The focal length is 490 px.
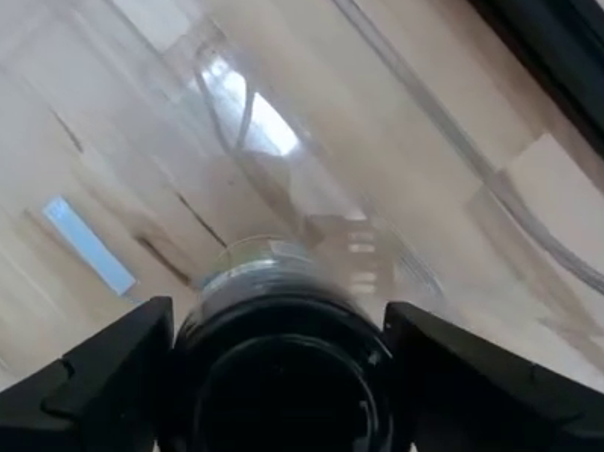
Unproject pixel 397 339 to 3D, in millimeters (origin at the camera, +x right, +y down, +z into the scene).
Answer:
(18, 22, 97)

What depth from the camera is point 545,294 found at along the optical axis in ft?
0.664

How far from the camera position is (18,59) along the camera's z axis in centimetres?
17.3

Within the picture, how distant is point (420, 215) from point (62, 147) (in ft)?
0.454

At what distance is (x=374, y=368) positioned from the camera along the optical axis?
0.268ft

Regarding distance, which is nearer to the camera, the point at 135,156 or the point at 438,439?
the point at 438,439

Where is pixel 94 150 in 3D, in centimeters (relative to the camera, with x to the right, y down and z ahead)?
(-7.9, -2.9, 17.9)

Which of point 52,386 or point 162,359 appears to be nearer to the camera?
point 52,386

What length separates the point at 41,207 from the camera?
0.584 ft

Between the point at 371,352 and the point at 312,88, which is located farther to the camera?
the point at 312,88

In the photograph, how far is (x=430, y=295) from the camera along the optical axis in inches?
7.78

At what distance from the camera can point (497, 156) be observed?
0.644 feet

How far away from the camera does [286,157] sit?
0.187m

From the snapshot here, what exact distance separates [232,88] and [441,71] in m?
0.077

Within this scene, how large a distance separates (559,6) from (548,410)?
0.512 ft

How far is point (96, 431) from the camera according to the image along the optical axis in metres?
0.059

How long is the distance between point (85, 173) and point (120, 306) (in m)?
0.053

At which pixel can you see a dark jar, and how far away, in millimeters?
(279,401), 78 millimeters
